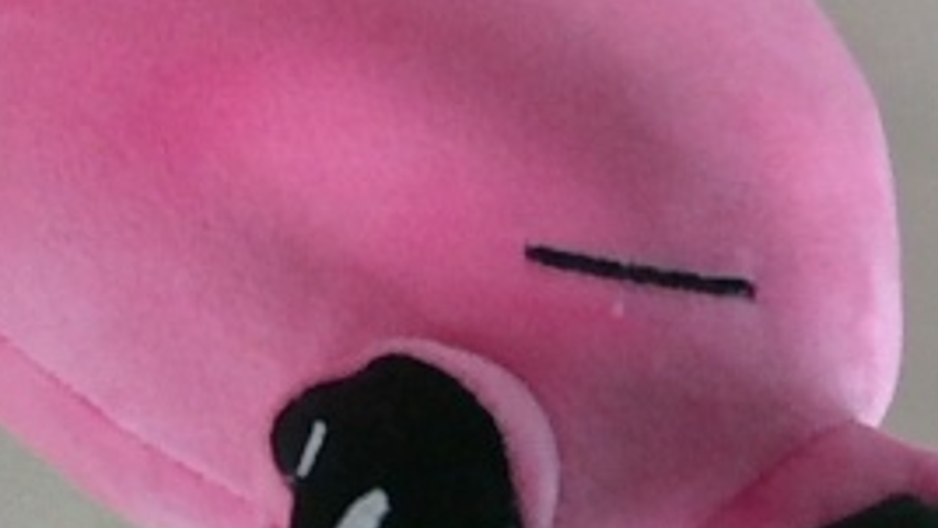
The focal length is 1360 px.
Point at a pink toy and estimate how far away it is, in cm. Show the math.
Position in the image: (348, 145)
Endpoints: (45, 457), (890, 202)
Span in pixels = sqrt((890 - 45)**2 + (457 - 202)**2) = 883 px
True span ~ 11.8 cm
Depth = focal length * true span / span in pixels = 1360 * 11.8 / 883 = 18.2 cm
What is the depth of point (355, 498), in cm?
13.7
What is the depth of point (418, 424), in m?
0.144
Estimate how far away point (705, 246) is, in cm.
17.4
